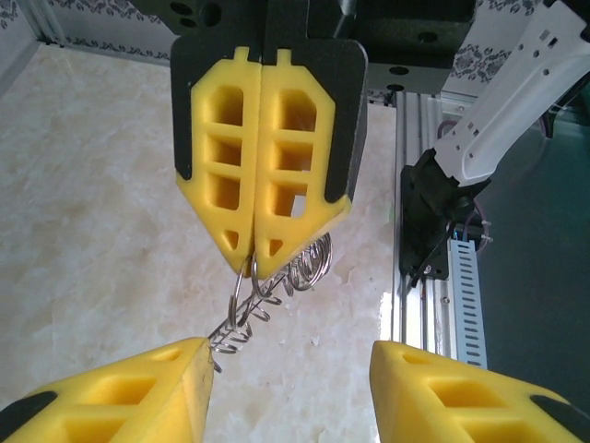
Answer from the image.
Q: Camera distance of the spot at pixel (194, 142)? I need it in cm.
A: 10.2 centimeters.
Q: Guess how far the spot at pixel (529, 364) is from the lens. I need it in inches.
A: 19.1 inches.
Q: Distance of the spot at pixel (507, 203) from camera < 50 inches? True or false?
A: True.
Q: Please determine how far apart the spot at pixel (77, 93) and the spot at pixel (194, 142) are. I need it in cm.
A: 69.0 centimeters.
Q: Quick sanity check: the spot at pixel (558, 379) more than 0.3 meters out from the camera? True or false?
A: True.
